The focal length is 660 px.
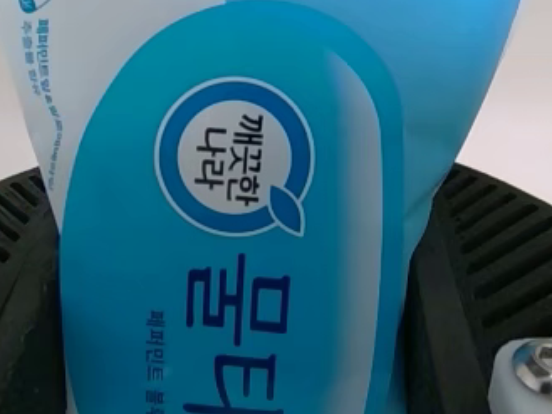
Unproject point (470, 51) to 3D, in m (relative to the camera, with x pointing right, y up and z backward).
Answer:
(0.026, 0.021, -0.086)

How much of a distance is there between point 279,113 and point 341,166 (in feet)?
0.03

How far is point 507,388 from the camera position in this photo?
6.2 cm

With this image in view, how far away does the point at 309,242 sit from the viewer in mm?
84

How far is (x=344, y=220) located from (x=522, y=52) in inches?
8.00

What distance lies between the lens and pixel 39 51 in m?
0.09

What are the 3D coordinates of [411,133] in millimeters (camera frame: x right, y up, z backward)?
(18, 10, -86)

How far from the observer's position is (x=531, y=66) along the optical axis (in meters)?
0.26

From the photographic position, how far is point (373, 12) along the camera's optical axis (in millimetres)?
82

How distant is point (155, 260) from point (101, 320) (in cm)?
1.1

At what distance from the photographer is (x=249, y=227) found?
8.3 cm

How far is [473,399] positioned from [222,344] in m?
0.03

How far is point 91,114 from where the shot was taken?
83 millimetres

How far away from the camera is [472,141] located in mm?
262

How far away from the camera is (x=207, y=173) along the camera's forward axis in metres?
0.08

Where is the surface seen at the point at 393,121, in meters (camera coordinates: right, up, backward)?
(0.015, 0.011, -0.083)

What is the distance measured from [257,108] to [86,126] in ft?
0.07

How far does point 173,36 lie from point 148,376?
0.144 ft
